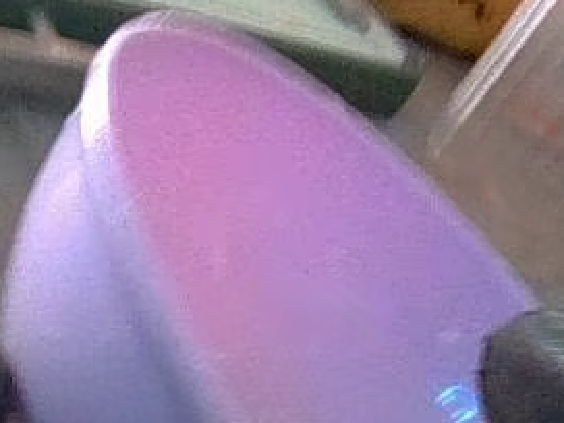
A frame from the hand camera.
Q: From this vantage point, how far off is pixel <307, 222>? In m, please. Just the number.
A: 0.181
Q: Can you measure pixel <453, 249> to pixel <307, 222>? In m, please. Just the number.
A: 0.033
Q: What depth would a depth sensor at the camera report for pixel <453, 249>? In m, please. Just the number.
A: 0.187
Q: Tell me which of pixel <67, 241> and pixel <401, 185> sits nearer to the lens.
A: pixel <67, 241>
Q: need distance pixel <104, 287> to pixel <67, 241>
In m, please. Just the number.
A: 0.011
